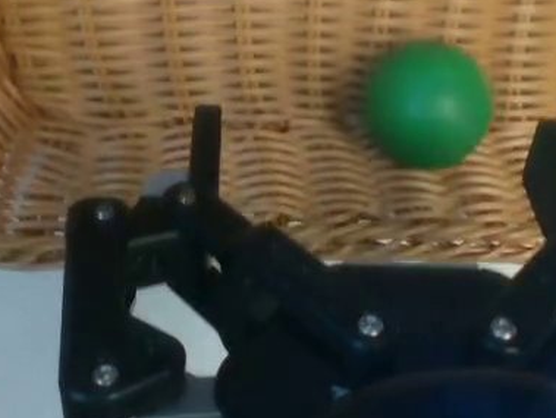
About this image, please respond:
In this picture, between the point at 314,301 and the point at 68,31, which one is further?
the point at 68,31

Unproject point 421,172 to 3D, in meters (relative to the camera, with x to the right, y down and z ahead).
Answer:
(0.052, -0.013, 0.326)

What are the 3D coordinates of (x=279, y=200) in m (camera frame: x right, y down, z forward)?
(0.001, -0.003, 0.314)

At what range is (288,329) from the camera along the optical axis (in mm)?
147

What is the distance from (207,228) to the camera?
174mm

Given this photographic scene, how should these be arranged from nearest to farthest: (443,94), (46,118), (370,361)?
(370,361) → (443,94) → (46,118)

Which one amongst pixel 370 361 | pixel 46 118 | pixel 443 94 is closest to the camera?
pixel 370 361

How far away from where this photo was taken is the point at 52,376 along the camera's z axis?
1.289 ft

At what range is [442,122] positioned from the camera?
1.014 feet

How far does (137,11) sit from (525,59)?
14.3 centimetres

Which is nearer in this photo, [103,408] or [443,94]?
[103,408]

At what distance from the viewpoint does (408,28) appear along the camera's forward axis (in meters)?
0.328

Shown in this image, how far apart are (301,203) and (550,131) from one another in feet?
0.386

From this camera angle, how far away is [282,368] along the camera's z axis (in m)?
0.139

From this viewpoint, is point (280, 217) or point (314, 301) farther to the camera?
point (280, 217)

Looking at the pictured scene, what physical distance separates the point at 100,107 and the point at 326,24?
89 mm

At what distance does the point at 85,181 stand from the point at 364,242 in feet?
0.340

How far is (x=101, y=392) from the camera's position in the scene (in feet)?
0.460

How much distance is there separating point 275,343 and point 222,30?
0.202 metres

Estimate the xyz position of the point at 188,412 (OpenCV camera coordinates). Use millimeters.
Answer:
(-15, 34, 146)

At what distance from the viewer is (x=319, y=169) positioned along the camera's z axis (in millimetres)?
326

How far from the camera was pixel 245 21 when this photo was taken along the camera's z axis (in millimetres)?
325

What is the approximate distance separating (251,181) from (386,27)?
0.244ft
